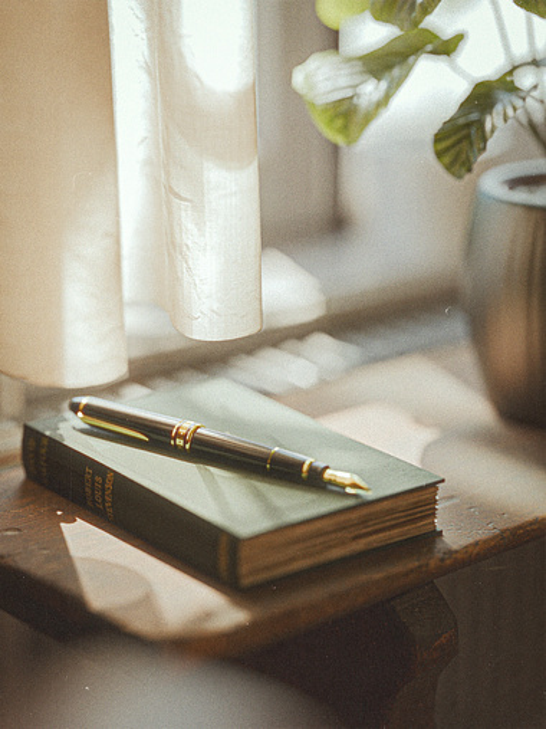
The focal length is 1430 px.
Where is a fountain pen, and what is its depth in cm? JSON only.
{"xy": [210, 443], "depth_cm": 65.1}
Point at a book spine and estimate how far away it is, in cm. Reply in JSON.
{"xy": [128, 505], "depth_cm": 63.7}
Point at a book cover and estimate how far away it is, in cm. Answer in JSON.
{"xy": [227, 498], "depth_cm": 61.6}
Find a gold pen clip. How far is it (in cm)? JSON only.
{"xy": [111, 426], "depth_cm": 67.9}
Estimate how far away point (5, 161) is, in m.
0.659
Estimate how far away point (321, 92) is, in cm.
73.0
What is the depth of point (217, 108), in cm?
67.3
